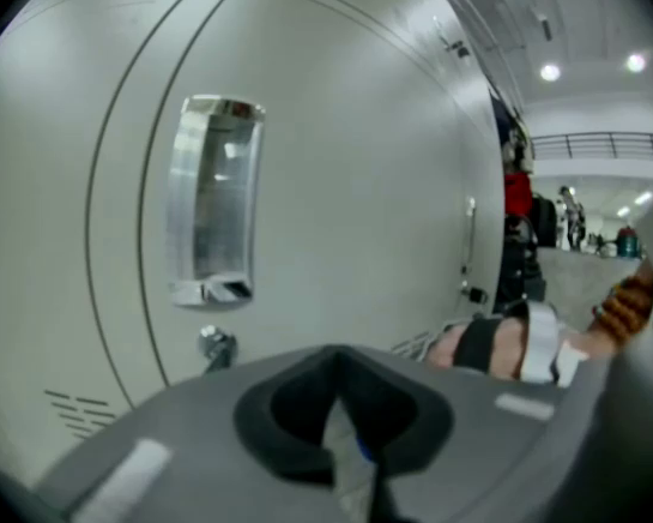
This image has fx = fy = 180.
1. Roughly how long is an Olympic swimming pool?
50 metres
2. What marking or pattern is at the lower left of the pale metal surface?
rows of short horizontal slots
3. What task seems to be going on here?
Someone seems to be using a hand-held gripper in front of a metal locker, perhaps to open it.
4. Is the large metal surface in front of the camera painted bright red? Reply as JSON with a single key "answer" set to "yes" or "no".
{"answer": "no"}
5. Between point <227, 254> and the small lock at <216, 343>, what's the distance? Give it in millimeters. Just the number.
48
